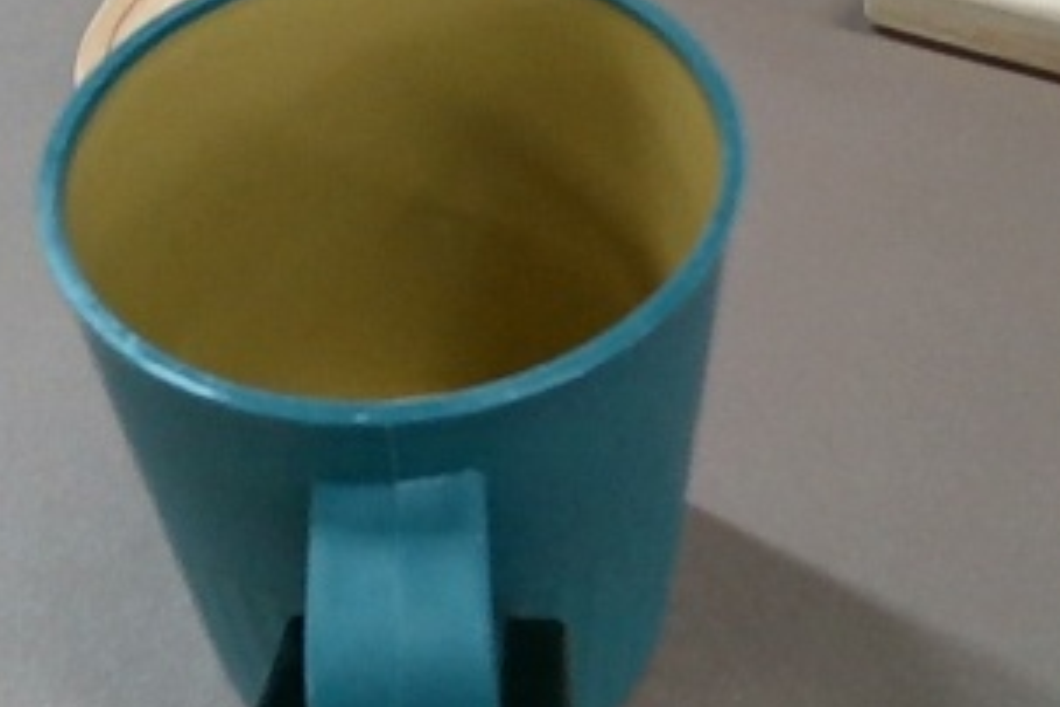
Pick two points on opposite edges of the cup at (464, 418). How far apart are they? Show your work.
Physical span ~ 7.2 cm
Edges: (169, 544), (710, 314)
Apparent span = sqrt((710 - 169)**2 + (544 - 314)**2) = 588 px
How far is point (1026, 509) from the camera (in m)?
0.22
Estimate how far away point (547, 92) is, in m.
0.19
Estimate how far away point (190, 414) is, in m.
0.14
